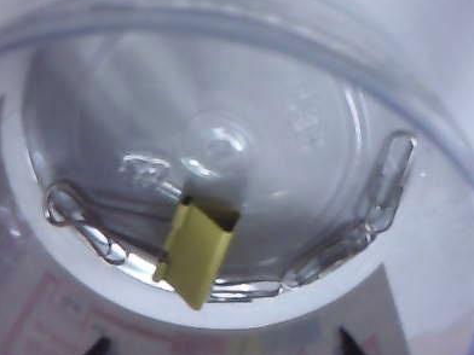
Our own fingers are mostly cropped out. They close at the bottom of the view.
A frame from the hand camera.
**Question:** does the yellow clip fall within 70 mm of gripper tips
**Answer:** Yes

